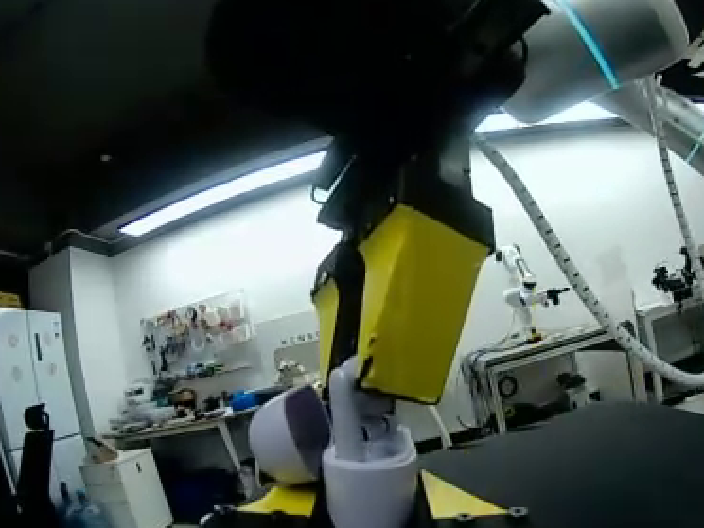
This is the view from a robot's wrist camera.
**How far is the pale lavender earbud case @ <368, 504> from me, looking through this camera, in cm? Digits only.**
7.7

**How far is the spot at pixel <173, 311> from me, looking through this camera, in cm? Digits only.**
343.0

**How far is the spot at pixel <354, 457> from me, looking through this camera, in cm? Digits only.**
8.3

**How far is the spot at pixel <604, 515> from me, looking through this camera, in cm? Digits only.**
24.5

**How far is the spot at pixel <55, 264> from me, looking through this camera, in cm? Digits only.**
309.9

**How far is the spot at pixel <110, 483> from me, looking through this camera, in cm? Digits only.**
194.2

